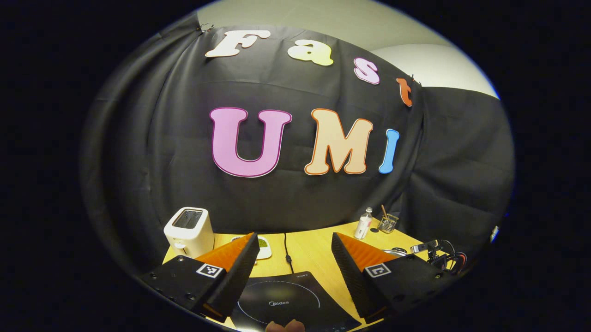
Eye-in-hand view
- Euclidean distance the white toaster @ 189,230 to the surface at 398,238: 88.5cm
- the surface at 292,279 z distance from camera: 29.8cm
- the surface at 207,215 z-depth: 41.7cm
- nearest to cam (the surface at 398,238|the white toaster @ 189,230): the white toaster @ 189,230
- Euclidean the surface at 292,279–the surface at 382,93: 103.9cm
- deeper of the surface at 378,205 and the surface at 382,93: the surface at 378,205
